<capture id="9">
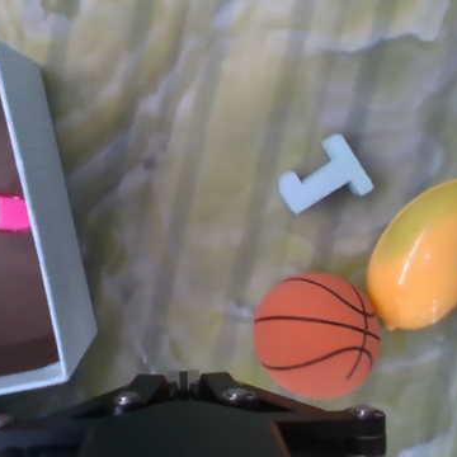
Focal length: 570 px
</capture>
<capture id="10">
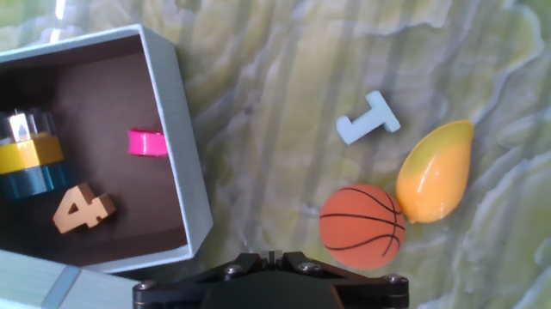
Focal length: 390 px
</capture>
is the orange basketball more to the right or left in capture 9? Right
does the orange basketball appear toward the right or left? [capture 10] Right
